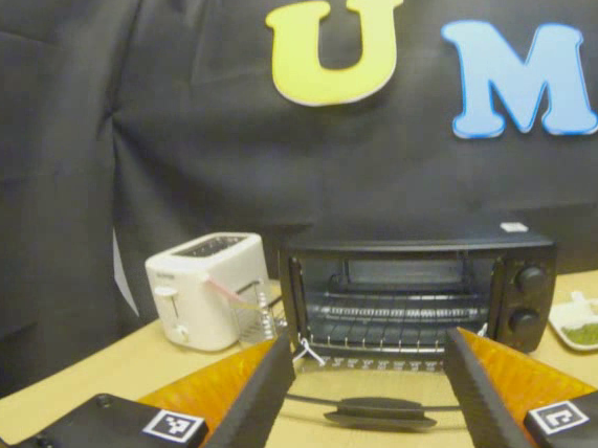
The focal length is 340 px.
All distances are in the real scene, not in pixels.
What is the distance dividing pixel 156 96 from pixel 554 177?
105.7cm

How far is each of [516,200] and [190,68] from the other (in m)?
0.911

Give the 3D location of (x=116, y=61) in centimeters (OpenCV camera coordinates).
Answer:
(-61.3, -55.1, 83.6)

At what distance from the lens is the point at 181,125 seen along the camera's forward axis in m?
0.829

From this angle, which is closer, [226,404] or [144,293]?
[226,404]

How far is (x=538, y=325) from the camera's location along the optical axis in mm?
323

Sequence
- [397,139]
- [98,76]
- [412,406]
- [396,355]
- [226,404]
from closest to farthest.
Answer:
[226,404]
[412,406]
[396,355]
[397,139]
[98,76]

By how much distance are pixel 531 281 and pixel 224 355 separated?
1.540 ft

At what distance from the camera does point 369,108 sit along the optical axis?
2.208ft

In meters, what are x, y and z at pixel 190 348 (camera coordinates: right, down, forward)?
(-0.198, 0.248, 0.533)

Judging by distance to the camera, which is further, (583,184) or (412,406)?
(583,184)

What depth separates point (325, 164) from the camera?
0.732 meters

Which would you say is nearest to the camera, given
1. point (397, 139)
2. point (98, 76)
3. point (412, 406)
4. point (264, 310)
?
point (412, 406)

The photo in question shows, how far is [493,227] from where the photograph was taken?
0.410 metres

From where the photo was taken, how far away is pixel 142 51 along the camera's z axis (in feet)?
2.807

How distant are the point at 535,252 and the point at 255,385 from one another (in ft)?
1.138

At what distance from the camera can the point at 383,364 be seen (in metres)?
0.434

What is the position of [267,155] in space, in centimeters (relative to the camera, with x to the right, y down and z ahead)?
(-7.7, -18.0, 77.1)

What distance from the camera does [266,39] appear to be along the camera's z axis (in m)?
0.722

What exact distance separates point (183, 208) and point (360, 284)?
0.548 m

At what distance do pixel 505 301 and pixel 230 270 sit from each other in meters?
0.411

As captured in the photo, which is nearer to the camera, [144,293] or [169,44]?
[169,44]

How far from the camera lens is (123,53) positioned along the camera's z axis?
851mm
